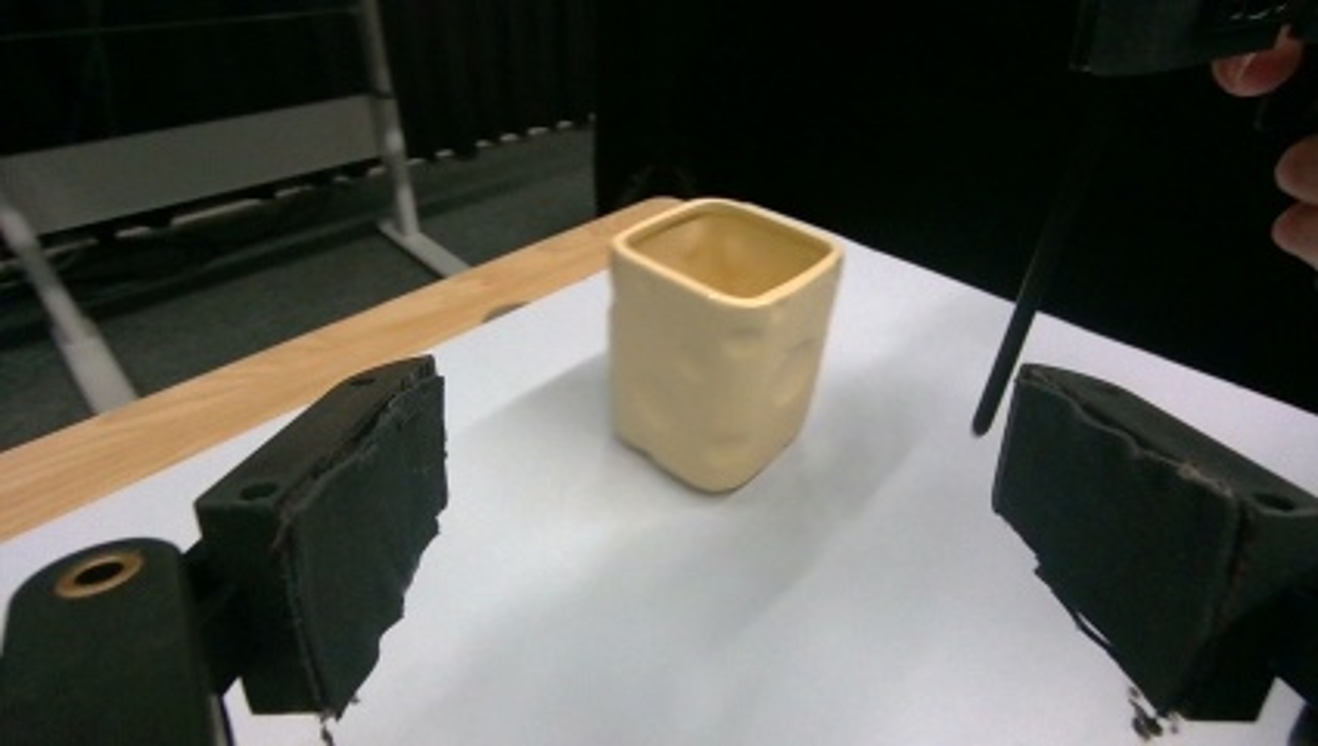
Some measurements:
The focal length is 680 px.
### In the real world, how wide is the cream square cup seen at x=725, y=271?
3.9 inches

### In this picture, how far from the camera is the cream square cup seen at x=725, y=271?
13.7 inches

